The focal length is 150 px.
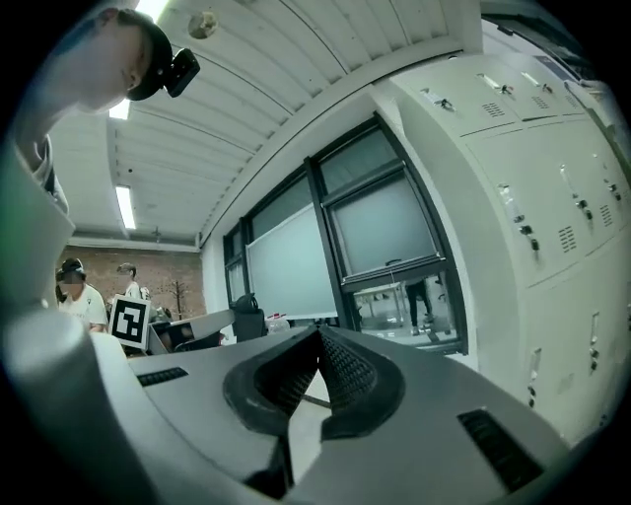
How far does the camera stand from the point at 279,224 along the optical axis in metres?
1.94

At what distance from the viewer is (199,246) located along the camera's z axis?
3089 mm

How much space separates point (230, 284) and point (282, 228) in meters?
1.82

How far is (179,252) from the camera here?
9.433 ft

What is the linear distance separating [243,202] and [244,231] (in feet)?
1.70

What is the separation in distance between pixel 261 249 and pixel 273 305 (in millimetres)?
842

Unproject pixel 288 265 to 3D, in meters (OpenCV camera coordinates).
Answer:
(-0.352, 0.162, 1.788)

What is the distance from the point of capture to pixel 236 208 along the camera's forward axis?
2.27 metres

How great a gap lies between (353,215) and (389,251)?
46.8 cm

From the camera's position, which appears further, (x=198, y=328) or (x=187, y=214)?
(x=187, y=214)

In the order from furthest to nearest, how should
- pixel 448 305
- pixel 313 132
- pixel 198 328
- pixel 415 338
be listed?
pixel 313 132 > pixel 415 338 > pixel 448 305 > pixel 198 328

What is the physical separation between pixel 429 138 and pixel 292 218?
157.3cm

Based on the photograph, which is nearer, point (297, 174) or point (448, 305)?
point (448, 305)

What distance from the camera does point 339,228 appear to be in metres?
1.42

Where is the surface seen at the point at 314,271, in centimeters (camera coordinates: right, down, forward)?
(-3.4, 20.1, 154.8)

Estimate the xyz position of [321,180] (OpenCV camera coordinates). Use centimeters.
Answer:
(5.4, -83.4, 163.7)

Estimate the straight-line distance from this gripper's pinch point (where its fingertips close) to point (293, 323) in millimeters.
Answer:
1851

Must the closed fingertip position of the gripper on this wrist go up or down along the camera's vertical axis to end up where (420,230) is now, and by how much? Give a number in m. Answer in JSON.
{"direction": "up", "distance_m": 0.222}

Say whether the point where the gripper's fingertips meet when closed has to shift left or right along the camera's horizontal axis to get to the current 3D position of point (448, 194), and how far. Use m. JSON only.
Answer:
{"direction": "right", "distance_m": 0.581}

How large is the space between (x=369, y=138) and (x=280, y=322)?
7.427 ft

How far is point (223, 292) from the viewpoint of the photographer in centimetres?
265.4

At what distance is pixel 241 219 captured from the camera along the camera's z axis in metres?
2.51

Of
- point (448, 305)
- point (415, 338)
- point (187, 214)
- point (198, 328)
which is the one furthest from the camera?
point (187, 214)

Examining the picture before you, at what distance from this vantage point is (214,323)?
18.2cm

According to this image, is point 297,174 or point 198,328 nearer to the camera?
point 198,328

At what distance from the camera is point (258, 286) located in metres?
2.16

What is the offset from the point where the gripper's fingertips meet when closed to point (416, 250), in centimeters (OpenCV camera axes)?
(75.4, -7.2, 89.6)
